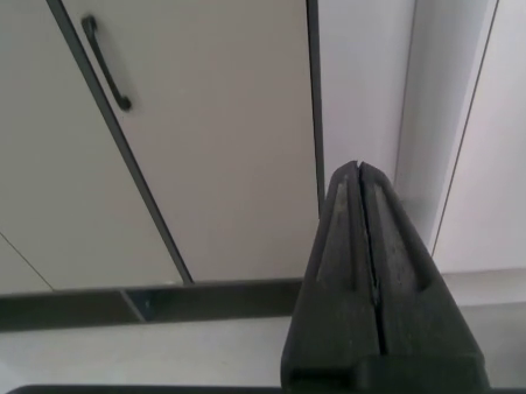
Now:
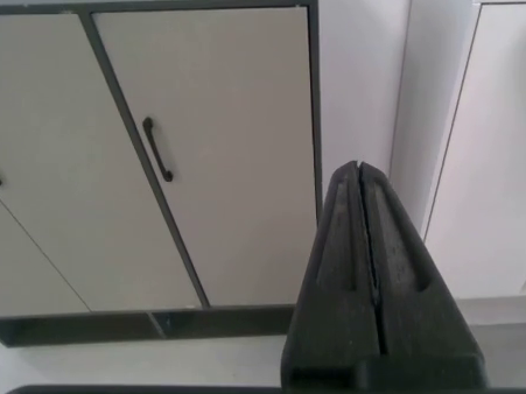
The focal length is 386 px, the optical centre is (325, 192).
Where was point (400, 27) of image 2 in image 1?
out of view
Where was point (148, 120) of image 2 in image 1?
[90, 19]
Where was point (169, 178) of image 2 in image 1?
[127, 108]
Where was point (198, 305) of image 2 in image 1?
[179, 281]
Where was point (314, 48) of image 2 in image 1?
out of view
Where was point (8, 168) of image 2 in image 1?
out of view
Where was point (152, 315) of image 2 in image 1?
[126, 294]
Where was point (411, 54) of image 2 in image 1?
out of view
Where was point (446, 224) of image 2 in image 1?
[476, 172]
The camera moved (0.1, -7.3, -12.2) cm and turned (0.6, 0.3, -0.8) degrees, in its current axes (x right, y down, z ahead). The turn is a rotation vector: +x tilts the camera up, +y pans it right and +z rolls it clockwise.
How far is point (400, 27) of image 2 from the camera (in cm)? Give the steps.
Same point in image 1: out of view, so can't triangulate
Estimated depth: about 69.7 cm
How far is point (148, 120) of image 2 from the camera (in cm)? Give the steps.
Same point in image 1: (90, 19)
Lens distortion: small
With the camera's turn undone = (90, 19) rotated by (-0.6, -0.3, 0.8) degrees = (91, 20)
Shift in y = 20 - 120 = -100 px
Pixels from centre = 20 - 192 = -172 px
Depth = (focal length * move down - pixels from centre * move ahead) / shift = (386 * (-7.3) - (-172) * (-12.2)) / (-100) = (-2817.8 - 2098.4) / (-100) = -4916.2 / (-100) = 49.2 cm
